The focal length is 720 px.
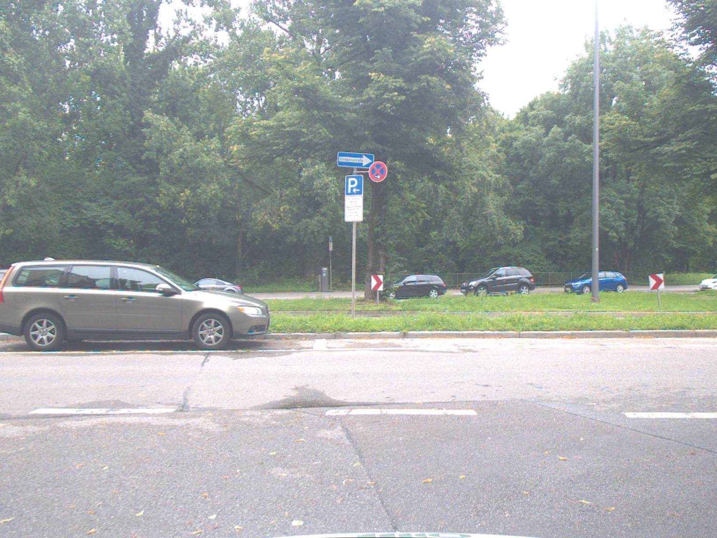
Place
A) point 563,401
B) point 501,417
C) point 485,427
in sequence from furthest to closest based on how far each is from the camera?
point 563,401 → point 501,417 → point 485,427

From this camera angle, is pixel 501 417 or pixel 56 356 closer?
pixel 501 417

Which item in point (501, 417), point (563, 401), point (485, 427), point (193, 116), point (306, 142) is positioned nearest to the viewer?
point (485, 427)

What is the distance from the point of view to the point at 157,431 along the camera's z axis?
6816mm

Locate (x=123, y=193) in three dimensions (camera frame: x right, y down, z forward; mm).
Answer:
(-16644, -5103, 51562)

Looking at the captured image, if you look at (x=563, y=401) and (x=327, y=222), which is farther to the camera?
(x=327, y=222)

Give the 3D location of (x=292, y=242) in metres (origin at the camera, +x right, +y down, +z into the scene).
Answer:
(-4.41, -1.72, 48.69)

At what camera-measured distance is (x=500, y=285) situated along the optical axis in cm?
4466

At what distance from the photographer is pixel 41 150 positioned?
43.1 meters

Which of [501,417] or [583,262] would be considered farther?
[583,262]

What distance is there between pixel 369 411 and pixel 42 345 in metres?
7.40

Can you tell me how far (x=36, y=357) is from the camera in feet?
40.7

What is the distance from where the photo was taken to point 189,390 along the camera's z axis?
29.4 feet

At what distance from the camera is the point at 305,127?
73.7 ft

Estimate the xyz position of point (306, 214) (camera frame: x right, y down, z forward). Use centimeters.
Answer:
(-382, -384, 5295)

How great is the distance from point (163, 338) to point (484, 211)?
131ft

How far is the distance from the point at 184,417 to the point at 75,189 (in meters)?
46.8

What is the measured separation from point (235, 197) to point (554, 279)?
26134mm

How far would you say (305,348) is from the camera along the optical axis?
13.7 metres

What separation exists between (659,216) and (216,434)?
173 feet

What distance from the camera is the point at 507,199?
180 ft

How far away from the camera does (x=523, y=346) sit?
13.7 m

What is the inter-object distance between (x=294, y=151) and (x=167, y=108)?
35.5 meters
